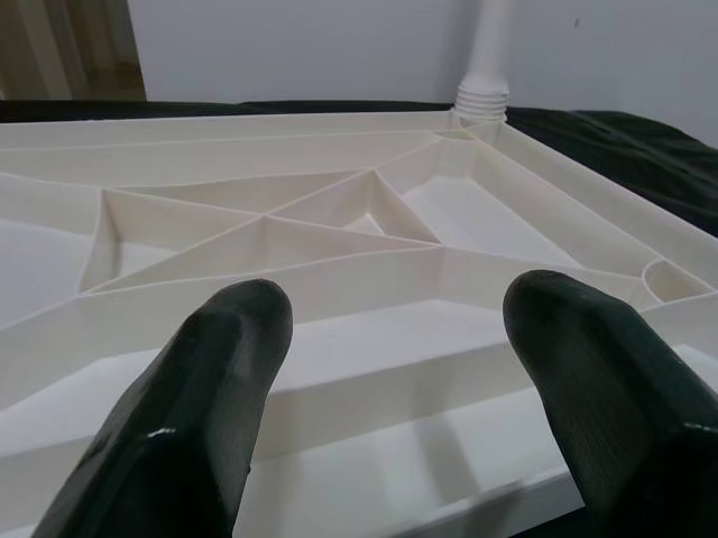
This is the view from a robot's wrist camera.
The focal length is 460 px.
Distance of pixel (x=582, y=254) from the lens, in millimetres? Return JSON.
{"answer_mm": 259}

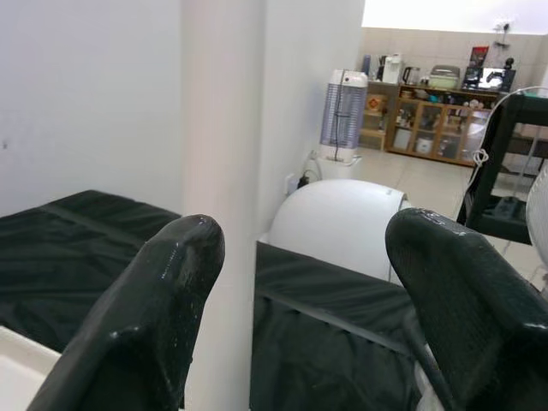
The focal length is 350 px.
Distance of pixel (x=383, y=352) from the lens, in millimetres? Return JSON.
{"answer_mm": 302}

